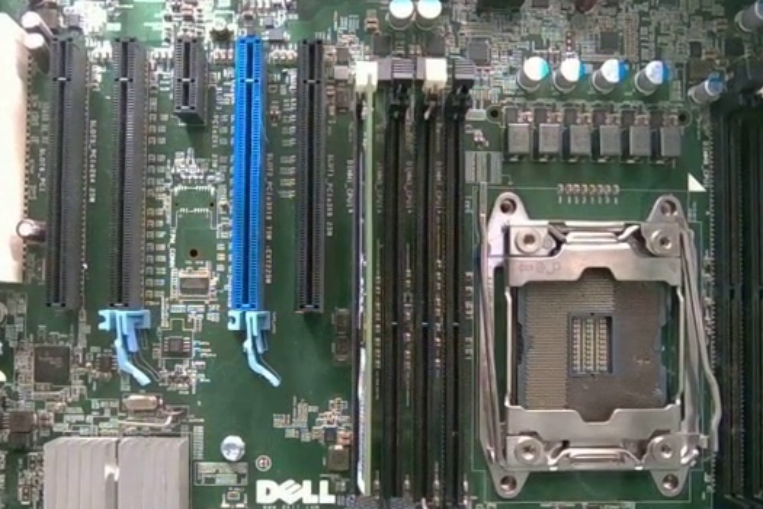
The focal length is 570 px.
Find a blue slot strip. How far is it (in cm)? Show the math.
Pixel: (247, 165)
Endpoints: (245, 312), (248, 37)
Apparent size = sqrt((248 - 245)^2 + (312 - 37)^2) = 275 px
Actual size: about 9.1 cm
Depth = focal length * actual size / apparent size = 570 * 9.1 / 275 = 18.9 cm
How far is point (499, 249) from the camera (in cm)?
19.6
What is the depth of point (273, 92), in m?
0.199
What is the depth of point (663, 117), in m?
0.201
